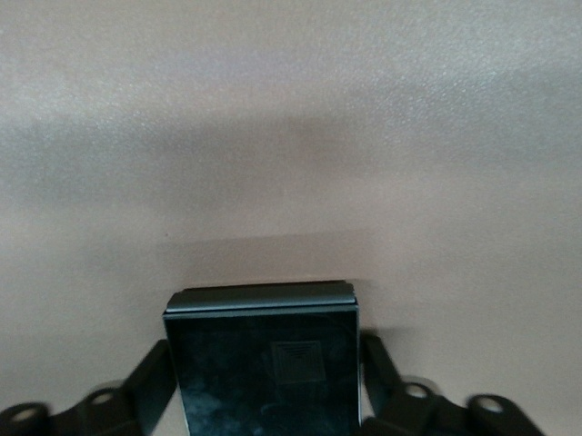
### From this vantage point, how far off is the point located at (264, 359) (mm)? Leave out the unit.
129

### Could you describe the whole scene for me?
A smooth, pale grey surface with soft shadows and a slight sheen fills most of the view. At the bottom, a dark, shiny, box-shaped object sits between two black jointed arms with round metal fasteners. Nothing else stands out around them.

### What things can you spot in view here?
glossy black boxy object, black gripper arms, pale grey surface

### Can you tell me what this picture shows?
It shows a glossy black boxy object between two black gripper arms, in front of a plain, pale grey surface with a soft sheen.

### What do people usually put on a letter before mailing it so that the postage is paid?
a stamp

